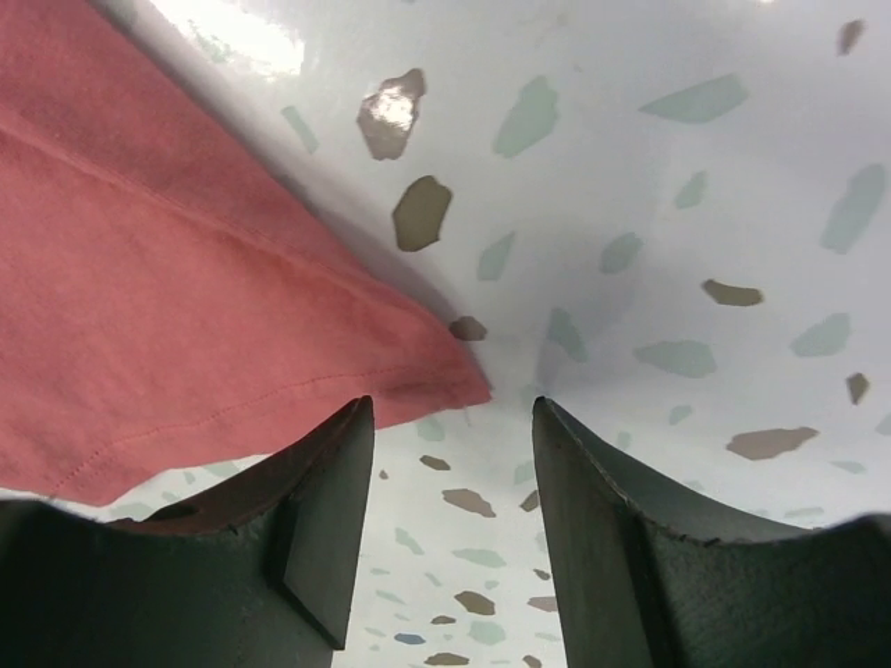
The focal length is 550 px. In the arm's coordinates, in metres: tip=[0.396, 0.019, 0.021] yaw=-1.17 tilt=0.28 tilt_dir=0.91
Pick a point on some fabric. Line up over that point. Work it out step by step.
Fabric: pixel (190, 323)
Going straight down, the gripper lands at: (456, 383)
Error right in the image ~ -0.080 m
Error up in the image ~ 0.012 m
Image right, in the arm's axes = (cos(yaw), sin(yaw)) = (cos(-1.17), sin(-1.17)) = (0.390, -0.921)
Image up, in the arm's axes = (-sin(yaw), cos(yaw)) = (0.921, 0.390)
Move = error right * image right + error up * image up = -0.080 * (0.390, -0.921) + 0.012 * (0.921, 0.390) = (-0.020, 0.078) m
Target = tip + move = (0.396, 0.019) + (-0.020, 0.078) = (0.376, 0.097) m
Length of the move = sqrt((-0.020)**2 + 0.078**2) = 0.081 m
Lined up to begin with (within 0.02 m)? 0.081 >= 0.02, so no
